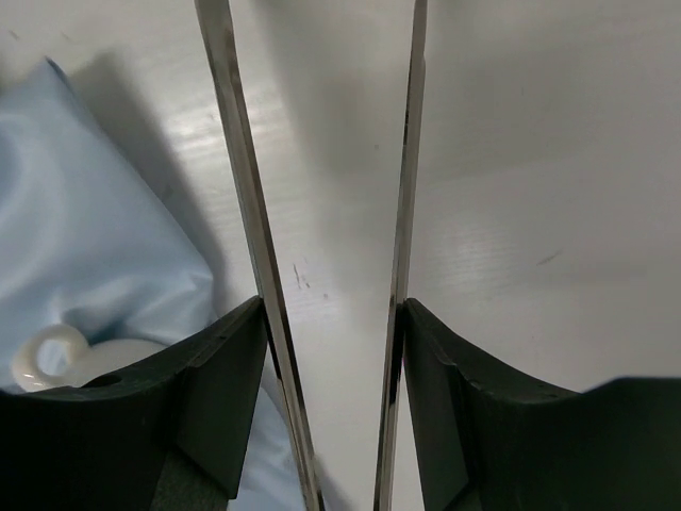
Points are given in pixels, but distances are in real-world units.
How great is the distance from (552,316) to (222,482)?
0.586 feet

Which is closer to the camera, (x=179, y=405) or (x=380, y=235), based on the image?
(x=179, y=405)

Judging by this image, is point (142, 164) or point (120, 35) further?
point (142, 164)

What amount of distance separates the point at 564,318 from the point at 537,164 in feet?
0.277

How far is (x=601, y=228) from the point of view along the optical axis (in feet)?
0.635

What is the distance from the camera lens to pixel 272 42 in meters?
0.164

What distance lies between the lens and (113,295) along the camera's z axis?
0.195 metres

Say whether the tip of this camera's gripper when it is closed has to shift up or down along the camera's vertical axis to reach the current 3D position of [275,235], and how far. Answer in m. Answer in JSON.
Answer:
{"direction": "up", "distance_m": 0.027}

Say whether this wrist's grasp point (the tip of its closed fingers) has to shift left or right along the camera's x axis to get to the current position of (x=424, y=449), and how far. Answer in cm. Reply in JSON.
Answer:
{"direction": "right", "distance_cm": 2.4}

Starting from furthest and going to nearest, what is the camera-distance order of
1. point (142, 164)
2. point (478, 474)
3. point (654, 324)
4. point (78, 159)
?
1. point (654, 324)
2. point (142, 164)
3. point (78, 159)
4. point (478, 474)

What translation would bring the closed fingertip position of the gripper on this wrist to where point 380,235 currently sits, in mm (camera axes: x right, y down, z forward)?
(20, -27, 48)

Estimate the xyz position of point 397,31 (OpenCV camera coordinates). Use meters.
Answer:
(0.018, -0.086, 0.161)

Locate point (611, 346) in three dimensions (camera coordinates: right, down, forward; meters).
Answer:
(0.140, 0.050, 0.221)

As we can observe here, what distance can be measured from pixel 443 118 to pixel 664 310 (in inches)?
6.04

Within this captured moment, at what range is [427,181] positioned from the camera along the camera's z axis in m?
0.186

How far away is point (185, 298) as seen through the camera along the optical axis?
19.9 cm

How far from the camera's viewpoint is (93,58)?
16.7cm

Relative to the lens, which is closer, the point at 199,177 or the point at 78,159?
the point at 78,159

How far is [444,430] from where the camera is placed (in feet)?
0.264

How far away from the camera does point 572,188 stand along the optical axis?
0.611 feet

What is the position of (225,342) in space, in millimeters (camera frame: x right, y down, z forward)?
(-30, 21, 100)

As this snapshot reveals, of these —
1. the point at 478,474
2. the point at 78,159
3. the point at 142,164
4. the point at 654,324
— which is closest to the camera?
the point at 478,474

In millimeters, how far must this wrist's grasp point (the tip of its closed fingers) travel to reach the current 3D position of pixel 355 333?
75

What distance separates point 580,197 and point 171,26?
0.614ft

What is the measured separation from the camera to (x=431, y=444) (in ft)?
0.306

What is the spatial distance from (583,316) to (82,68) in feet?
0.846

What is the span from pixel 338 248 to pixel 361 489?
17.1cm
